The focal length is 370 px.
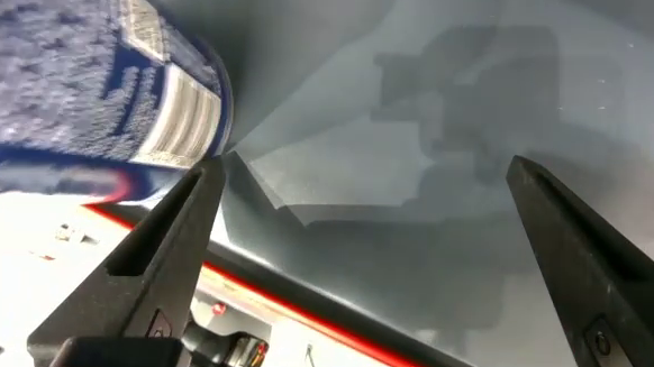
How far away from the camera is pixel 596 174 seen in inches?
5.26

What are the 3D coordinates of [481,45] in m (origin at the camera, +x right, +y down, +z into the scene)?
(0.058, -0.052, 0.137)

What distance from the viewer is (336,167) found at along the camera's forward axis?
141 millimetres

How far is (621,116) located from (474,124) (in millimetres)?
54

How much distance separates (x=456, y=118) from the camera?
0.449 ft

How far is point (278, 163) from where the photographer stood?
0.468 ft

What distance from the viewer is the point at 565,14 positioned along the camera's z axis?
13.5 centimetres

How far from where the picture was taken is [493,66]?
5.37 inches

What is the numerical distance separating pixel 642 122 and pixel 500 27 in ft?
0.207

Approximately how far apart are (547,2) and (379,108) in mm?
74

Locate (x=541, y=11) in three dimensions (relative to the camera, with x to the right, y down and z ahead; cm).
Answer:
(8.0, -6.4, 13.6)

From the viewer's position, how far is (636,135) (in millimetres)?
134

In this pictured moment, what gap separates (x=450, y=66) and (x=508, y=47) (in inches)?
0.90

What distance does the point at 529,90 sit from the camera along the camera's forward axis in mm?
136
